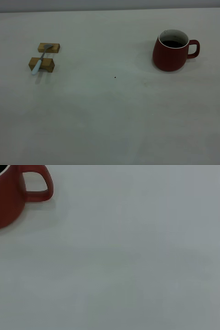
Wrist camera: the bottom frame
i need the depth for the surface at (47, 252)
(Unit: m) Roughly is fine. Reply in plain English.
Looking through the camera, the surface at (47, 252) is about 0.56 m away.
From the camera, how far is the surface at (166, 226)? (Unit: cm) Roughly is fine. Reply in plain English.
Seen from the camera, the surface at (166, 226) lies at a depth of 60 cm.
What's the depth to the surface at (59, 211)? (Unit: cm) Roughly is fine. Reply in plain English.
From the lens, the surface at (59, 211) is about 59 cm away.
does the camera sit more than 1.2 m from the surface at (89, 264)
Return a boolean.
false
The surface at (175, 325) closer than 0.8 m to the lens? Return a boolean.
true
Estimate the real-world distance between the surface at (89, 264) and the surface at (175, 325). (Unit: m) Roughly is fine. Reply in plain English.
The 3D distance between the surface at (89, 264) and the surface at (175, 325) comes to 0.12 m.
